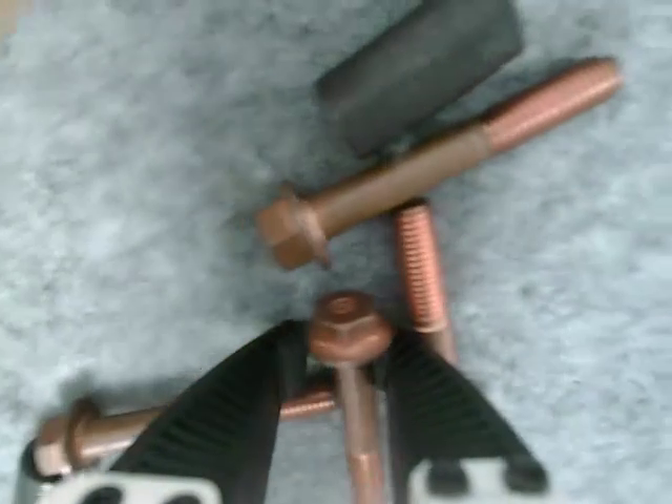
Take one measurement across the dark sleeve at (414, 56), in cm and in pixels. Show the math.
Actual size ~ 1.6 cm
Endpoints: (393, 26), (448, 103)
Size in pixels = sqrt((448 - 393)**2 + (103 - 26)**2) = 95 px
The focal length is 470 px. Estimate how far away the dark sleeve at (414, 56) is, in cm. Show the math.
Depth = focal length * actual size / size in pixels = 470 * 1.6 / 95 = 7.9 cm
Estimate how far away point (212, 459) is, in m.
0.080
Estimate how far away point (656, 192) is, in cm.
10.7
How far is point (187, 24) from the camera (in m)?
0.092
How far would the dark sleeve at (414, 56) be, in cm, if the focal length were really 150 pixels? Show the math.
Depth = focal length * actual size / size in pixels = 150 * 1.6 / 95 = 2.5 cm
